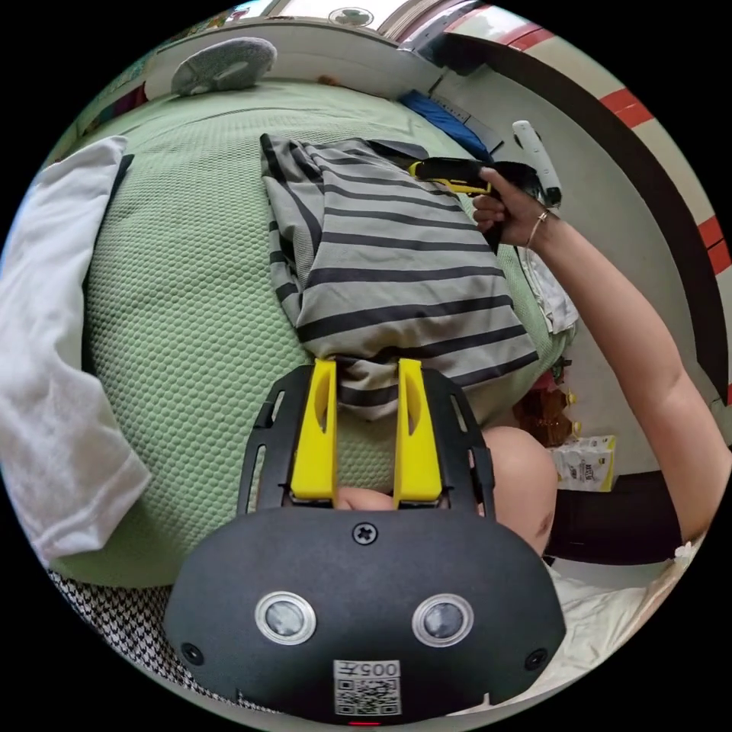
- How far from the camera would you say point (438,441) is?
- 7.9 centimetres.
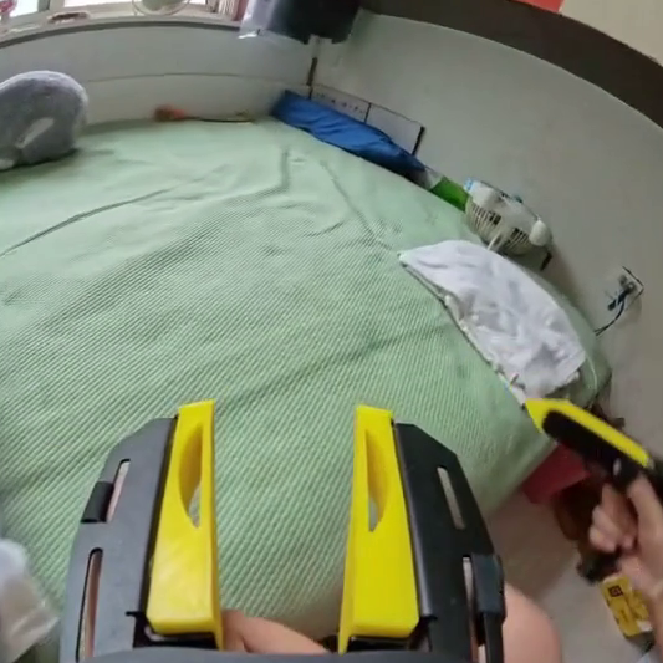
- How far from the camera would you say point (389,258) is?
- 74.7 centimetres.
